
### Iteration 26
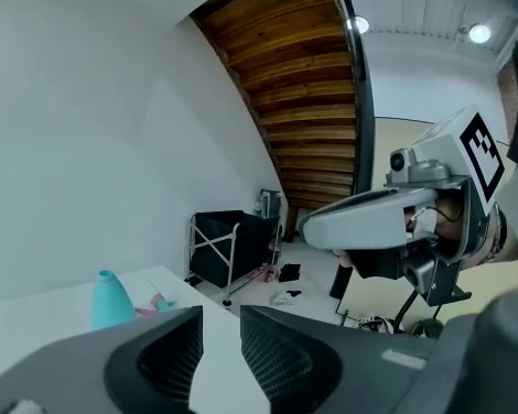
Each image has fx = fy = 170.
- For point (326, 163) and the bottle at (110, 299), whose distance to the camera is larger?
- Point (326, 163)
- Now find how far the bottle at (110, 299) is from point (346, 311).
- Approx. 1.85 m
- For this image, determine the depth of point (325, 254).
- Approx. 3.13 m
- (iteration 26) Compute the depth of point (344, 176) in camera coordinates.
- Approx. 2.50 m

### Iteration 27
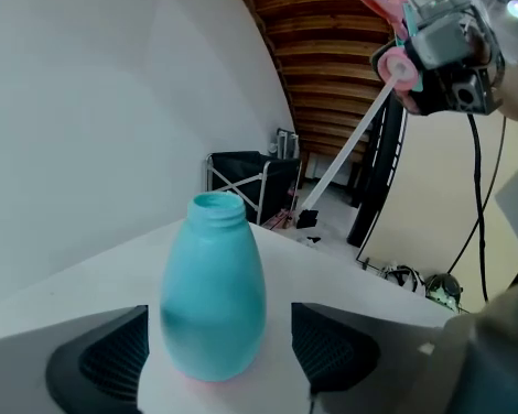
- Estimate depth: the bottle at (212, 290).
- Approx. 0.07 m
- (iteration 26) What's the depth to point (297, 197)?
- Approx. 3.33 m

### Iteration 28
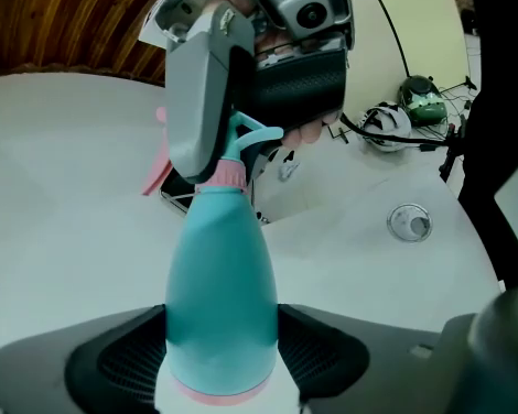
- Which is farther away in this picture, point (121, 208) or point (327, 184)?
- Point (327, 184)
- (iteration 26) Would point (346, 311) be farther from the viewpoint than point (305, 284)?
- No
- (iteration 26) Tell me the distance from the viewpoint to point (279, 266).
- Approx. 2.34 m
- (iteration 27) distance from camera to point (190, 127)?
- Approx. 1.02 m
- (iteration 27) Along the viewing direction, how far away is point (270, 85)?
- Approx. 1.77 m
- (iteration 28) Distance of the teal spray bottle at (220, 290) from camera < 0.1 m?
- Yes
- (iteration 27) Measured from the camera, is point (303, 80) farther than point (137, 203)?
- Yes
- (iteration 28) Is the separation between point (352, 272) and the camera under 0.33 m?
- Yes
